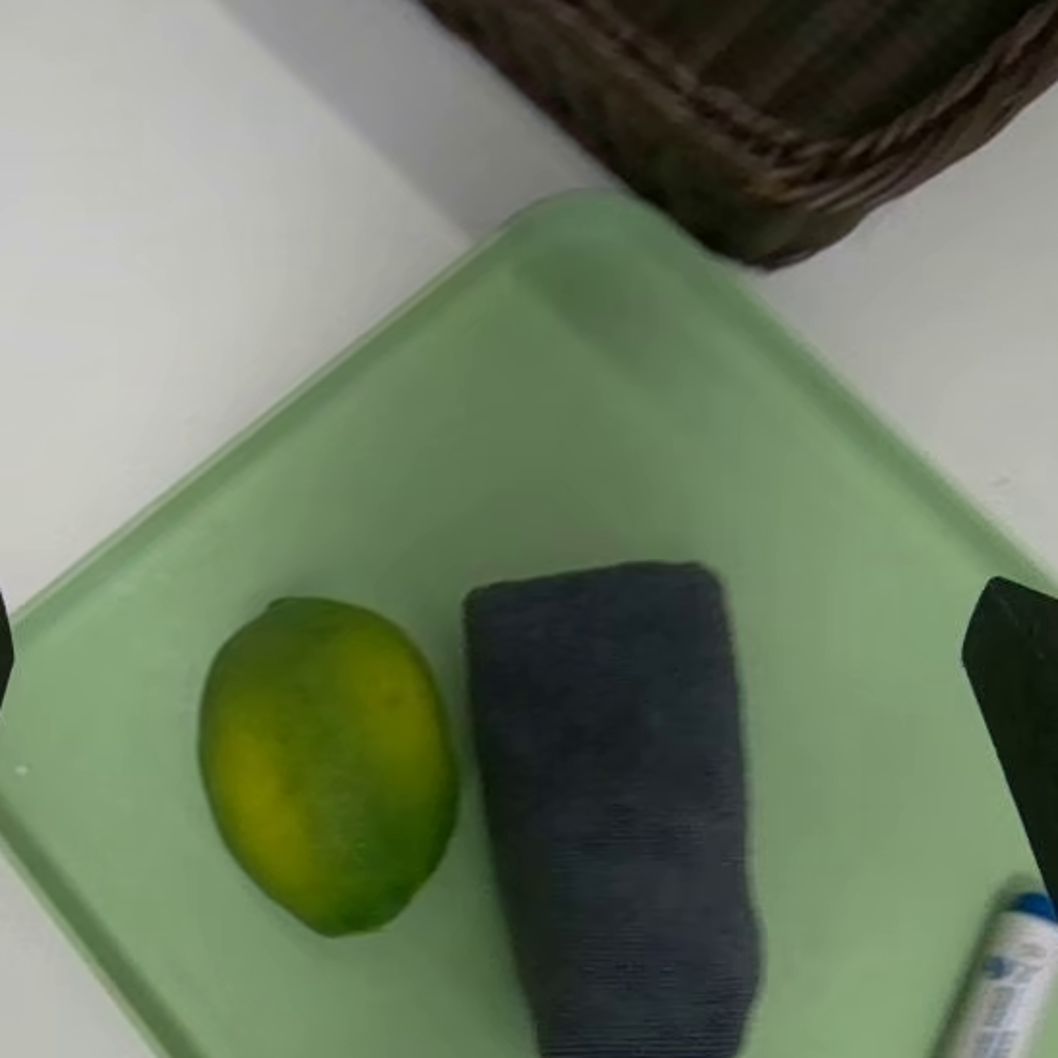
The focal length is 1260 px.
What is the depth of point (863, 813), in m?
0.34
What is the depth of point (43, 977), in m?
0.34
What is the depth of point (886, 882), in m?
0.33
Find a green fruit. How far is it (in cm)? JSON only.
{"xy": [327, 741], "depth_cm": 28.9}
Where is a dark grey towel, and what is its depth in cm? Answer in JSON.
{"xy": [602, 650], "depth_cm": 30.8}
